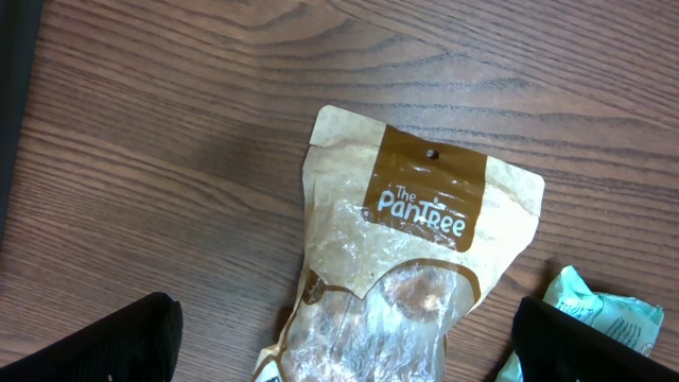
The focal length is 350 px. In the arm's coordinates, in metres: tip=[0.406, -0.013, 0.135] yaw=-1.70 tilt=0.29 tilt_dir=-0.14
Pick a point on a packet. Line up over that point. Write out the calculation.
Packet: at (422, 208)
Spot straight below the gripper: (339, 216)
Gap right in the image ≈ 0.050 m
Gap up in the image ≈ 0.005 m
Image right, in the arm's axes = (cos(yaw), sin(yaw)) = (cos(-1.70), sin(-1.70)) = (-0.129, -0.992)
Image up, in the arm's axes = (-sin(yaw), cos(yaw)) = (0.992, -0.129)
Move = gap right * image right + gap up * image up = 0.050 * (-0.129, -0.992) + 0.005 * (0.992, -0.129) = (-0.001, -0.050) m
New position = tip + move = (0.406, -0.013) + (-0.001, -0.050) = (0.405, -0.063) m
Distance to move = sqrt((-0.001)^2 + (-0.050)^2) = 0.050 m
Lined up to begin with (within 0.02 m)? 0.050 >= 0.02, so no
